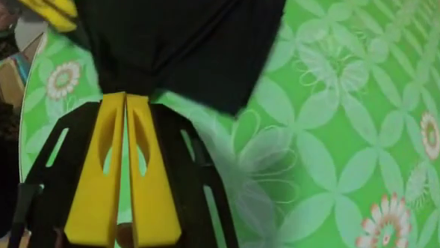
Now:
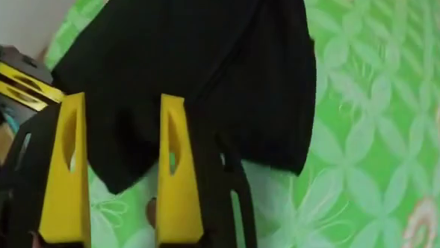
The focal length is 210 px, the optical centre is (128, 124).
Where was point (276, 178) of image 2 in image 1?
[218, 122]
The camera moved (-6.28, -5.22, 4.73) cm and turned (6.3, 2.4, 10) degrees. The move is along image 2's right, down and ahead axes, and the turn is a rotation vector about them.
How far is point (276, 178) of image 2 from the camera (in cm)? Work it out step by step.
Same point in image 1: (218, 122)
Lens distortion: too large to triangulate
Depth: about 18.9 cm
